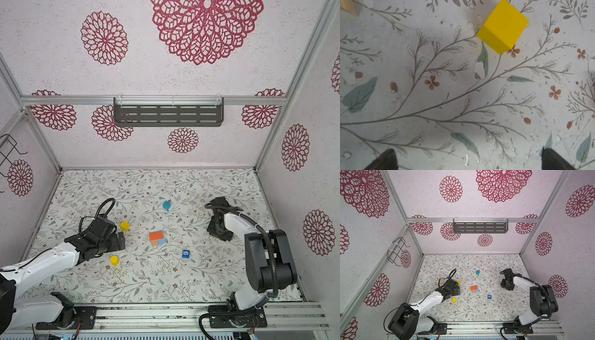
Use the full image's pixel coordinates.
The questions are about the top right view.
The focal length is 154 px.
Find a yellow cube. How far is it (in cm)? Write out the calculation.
Location: (502, 26)
Edges: (488, 17), (518, 38)
Apparent span = sqrt((518 - 488)^2 + (38 - 17)^2) = 37 px
True span ≈ 3.0 cm
Depth = focal length * true span / apparent span = 154 * 3.0 / 37 = 12.5 cm
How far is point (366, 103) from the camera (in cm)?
13.2
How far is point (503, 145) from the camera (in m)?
0.151
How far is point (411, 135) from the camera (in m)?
0.136
